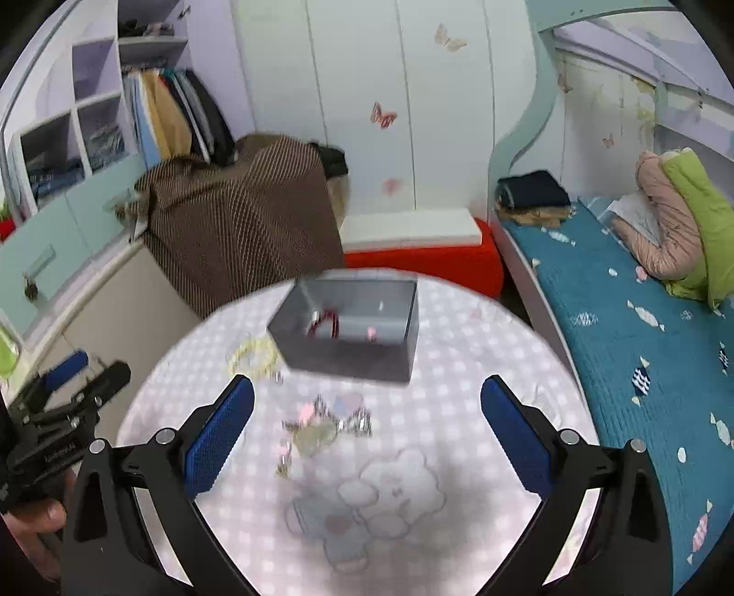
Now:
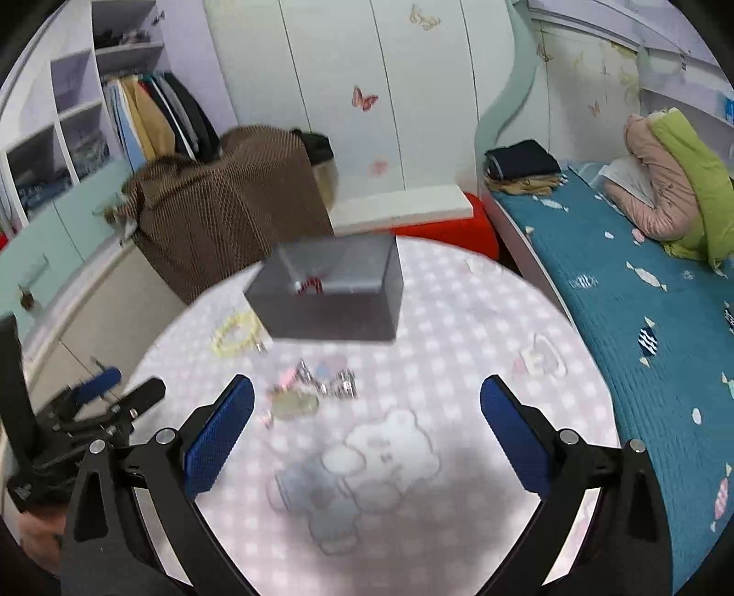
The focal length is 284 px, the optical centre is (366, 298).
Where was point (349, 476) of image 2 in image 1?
[363, 507]
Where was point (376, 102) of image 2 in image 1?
[395, 121]
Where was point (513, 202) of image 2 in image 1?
[522, 233]
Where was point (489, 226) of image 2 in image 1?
[496, 254]
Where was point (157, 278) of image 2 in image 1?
[163, 279]
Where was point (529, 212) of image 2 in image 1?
[537, 244]
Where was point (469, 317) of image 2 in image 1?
[479, 365]
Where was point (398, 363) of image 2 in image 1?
[411, 405]
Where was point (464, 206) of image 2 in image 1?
[473, 233]
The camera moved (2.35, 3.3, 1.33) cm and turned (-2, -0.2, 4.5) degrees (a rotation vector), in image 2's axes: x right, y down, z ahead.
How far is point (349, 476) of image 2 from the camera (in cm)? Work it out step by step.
Same point in image 1: (363, 507)
Lens distortion: too large to triangulate
Depth ≈ 17.9 cm
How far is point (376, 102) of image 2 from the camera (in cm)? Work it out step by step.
Same point in image 1: (395, 121)
Lens distortion: too large to triangulate
Depth ≈ 105.3 cm
